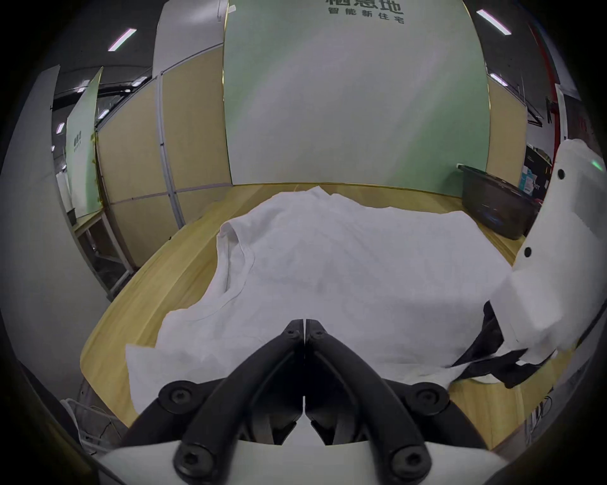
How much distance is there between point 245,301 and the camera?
226 millimetres

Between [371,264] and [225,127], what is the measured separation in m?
0.72

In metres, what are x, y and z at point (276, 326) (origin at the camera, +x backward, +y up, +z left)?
(-0.196, -0.099, 0.032)

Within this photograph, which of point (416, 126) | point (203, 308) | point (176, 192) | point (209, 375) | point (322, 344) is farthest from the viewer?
point (176, 192)

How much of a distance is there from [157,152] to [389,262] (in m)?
1.09

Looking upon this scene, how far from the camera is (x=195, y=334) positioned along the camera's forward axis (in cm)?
17.7

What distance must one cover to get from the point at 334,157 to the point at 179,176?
736mm

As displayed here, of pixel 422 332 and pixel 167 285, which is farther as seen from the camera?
pixel 167 285

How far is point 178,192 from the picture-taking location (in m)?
0.76

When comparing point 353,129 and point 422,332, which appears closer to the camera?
point 422,332

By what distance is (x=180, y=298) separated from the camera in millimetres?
228

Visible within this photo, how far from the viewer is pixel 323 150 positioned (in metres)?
0.60

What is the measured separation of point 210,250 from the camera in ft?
1.07

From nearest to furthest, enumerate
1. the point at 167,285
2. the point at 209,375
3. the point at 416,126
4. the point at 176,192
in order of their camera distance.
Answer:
the point at 209,375 → the point at 167,285 → the point at 416,126 → the point at 176,192

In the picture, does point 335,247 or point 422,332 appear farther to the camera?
point 335,247

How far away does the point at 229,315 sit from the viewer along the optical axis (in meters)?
0.21

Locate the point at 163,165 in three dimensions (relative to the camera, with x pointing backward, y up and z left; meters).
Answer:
(-0.687, 0.399, 0.720)

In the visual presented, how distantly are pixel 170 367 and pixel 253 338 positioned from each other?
111mm

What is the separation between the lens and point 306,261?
286mm

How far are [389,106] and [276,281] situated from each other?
2.225 feet

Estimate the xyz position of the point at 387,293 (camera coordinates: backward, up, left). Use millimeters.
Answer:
(-227, -70, -116)

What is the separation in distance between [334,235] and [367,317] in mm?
175

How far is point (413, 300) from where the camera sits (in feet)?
0.69
